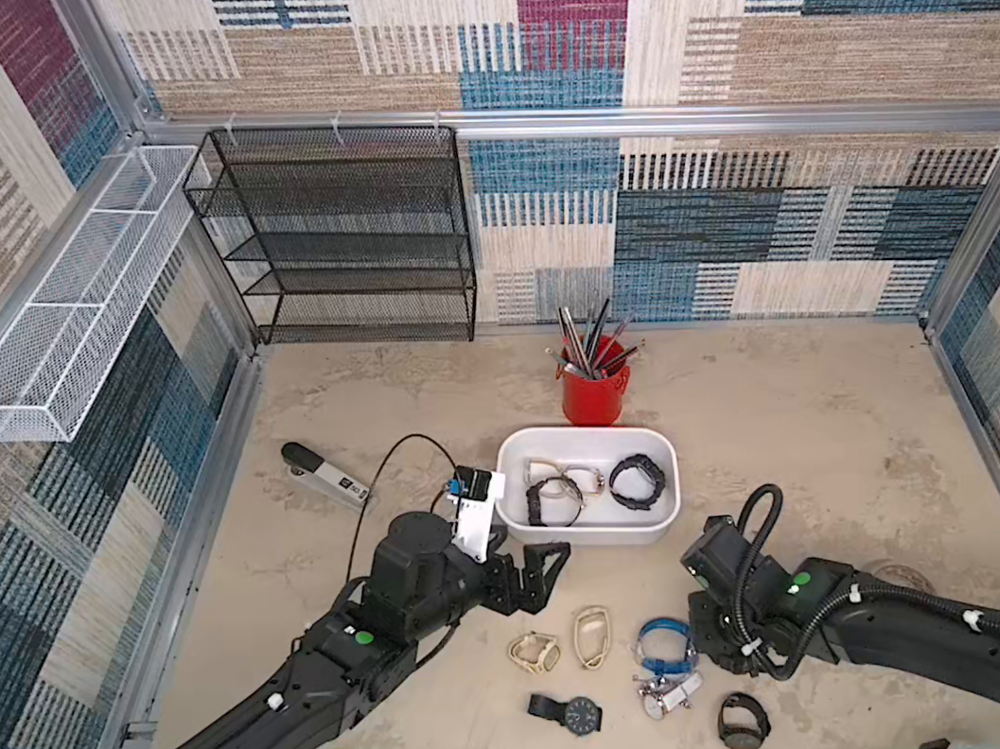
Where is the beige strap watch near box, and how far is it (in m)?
(597, 480), 1.010 m
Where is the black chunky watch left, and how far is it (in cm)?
(534, 500), 96.2 cm
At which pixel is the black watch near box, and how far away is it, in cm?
(640, 461), 100.4 cm
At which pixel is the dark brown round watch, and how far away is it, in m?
(737, 738), 0.794 m
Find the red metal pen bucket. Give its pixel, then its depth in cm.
(596, 397), 109.6 cm
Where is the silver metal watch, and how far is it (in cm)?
(659, 697), 81.9 cm
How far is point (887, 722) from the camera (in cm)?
82.9
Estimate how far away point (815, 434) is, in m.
1.10
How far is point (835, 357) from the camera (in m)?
1.20
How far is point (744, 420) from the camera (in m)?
1.11
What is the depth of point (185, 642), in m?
0.91
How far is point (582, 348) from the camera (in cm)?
105.6
